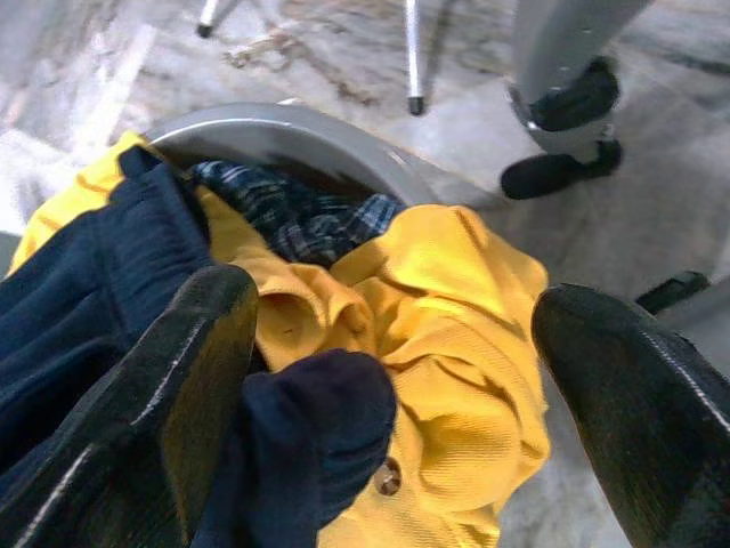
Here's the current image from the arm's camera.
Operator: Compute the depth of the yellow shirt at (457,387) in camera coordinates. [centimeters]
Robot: 18.1
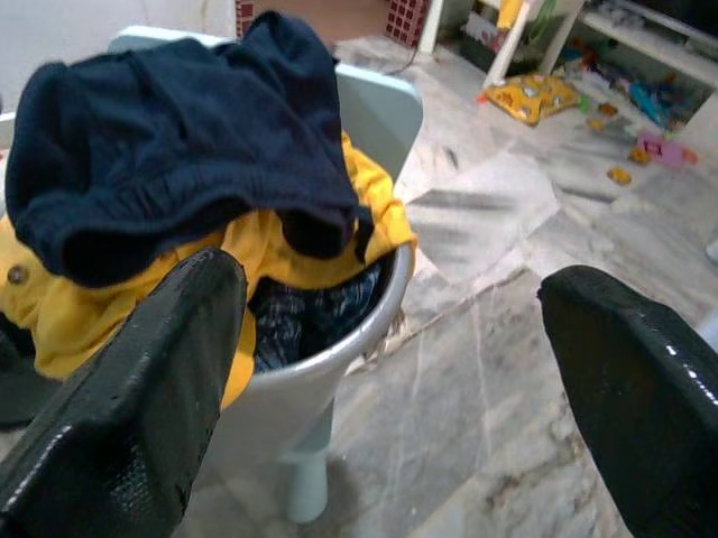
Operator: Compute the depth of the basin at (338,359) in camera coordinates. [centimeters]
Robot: 34.0
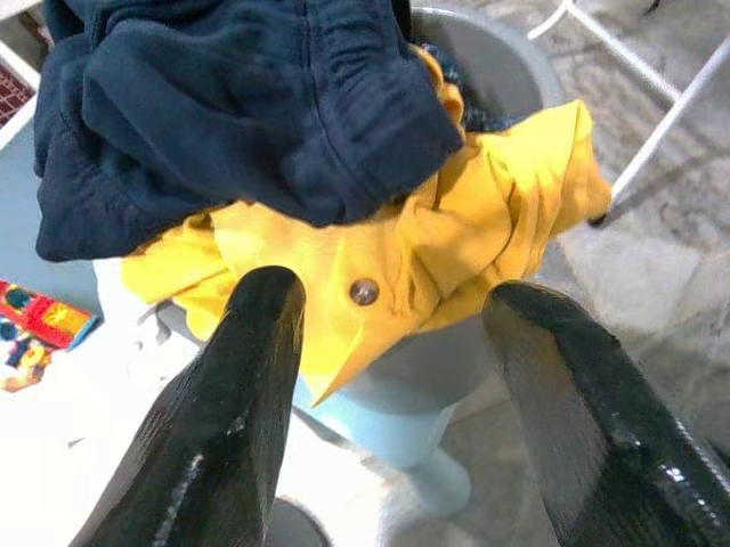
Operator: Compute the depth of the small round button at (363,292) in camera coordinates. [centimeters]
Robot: 20.2
